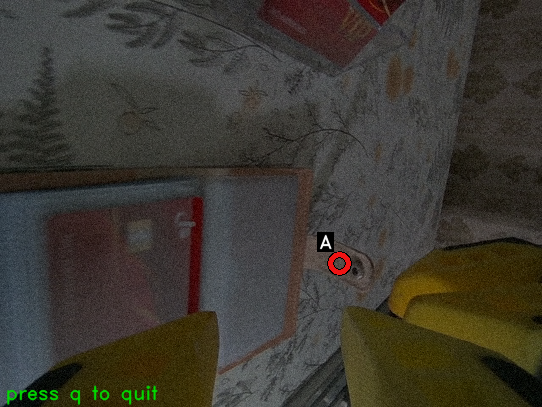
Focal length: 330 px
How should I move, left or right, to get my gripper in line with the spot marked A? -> right
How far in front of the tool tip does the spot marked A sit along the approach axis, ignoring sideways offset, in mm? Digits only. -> 87
